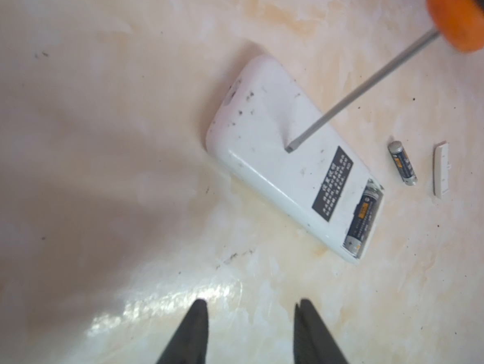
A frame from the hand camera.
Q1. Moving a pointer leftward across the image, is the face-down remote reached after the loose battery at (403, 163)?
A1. Yes.

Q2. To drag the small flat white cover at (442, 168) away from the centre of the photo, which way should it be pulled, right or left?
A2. Right.

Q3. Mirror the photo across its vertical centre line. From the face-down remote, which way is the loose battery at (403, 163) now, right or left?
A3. Left.

